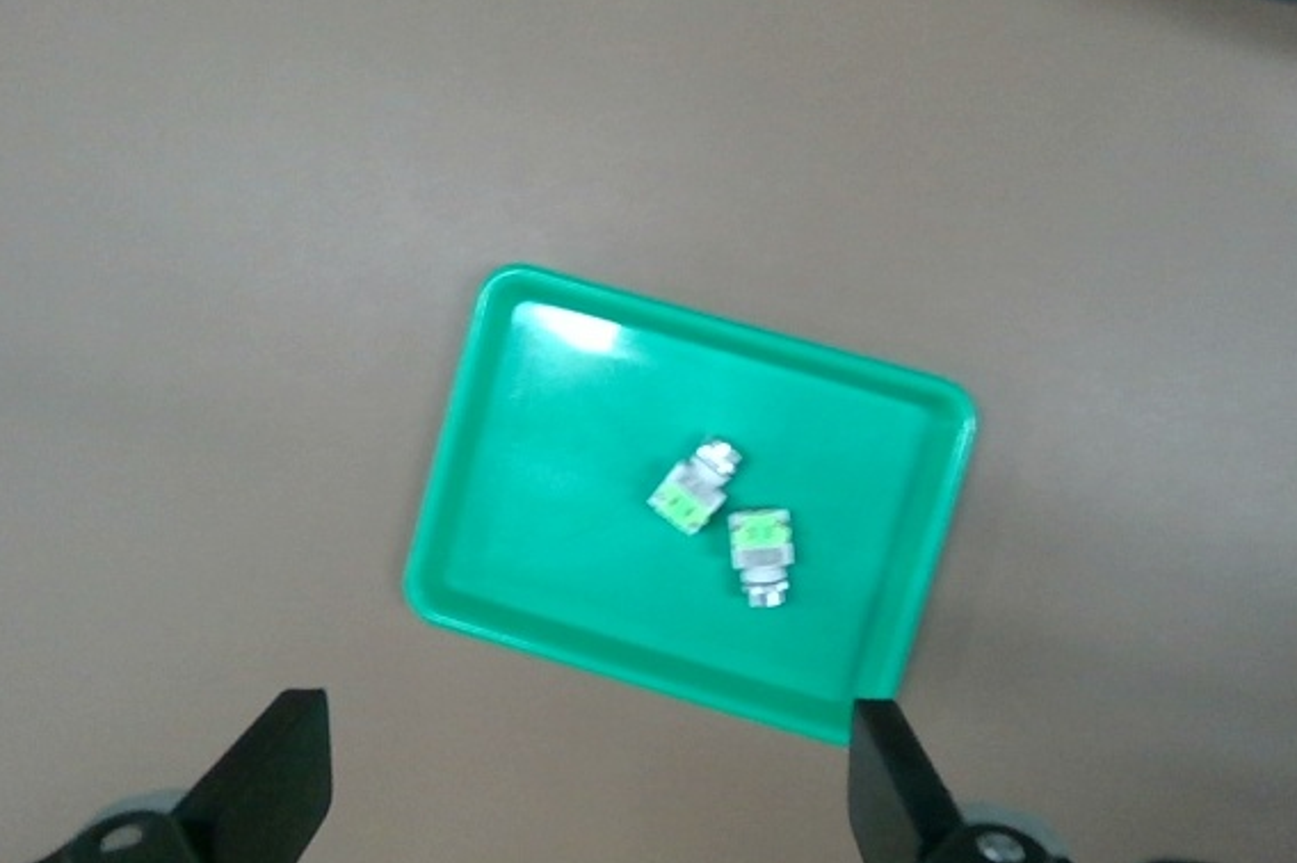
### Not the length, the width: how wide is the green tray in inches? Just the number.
13.3

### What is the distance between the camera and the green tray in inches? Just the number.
24.0

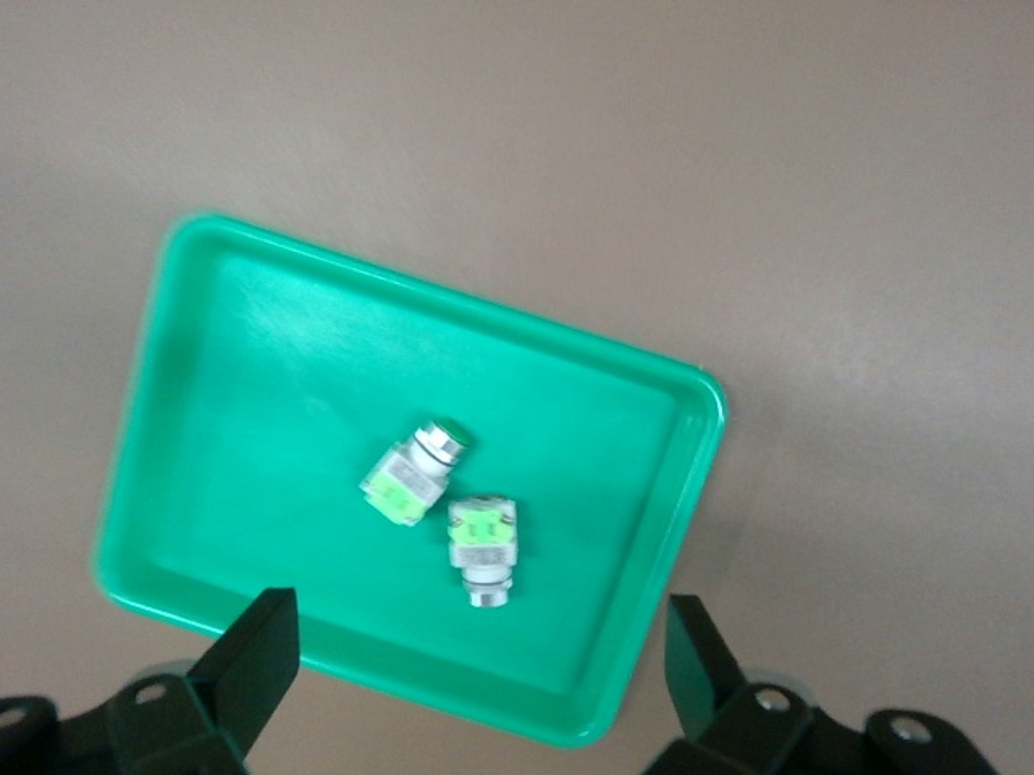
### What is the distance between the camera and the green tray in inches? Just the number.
15.2

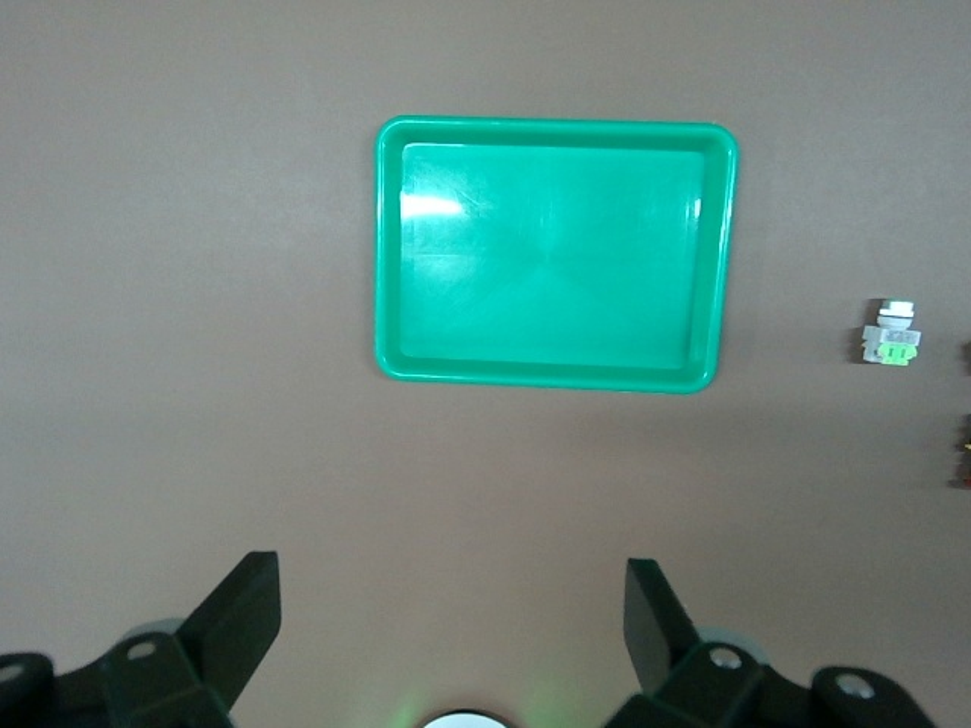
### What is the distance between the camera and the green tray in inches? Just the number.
23.0

